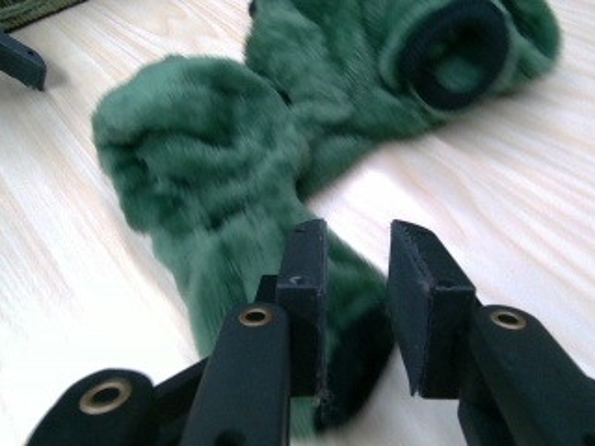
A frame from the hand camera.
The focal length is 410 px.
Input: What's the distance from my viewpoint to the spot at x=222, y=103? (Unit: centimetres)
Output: 16.5 centimeters.
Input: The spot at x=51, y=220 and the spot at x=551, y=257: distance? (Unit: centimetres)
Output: 22.6 centimeters.
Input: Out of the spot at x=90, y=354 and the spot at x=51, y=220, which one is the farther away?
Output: The spot at x=51, y=220.
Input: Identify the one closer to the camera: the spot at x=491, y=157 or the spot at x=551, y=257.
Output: The spot at x=551, y=257.
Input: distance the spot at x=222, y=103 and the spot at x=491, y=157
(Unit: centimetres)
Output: 12.8 centimeters.
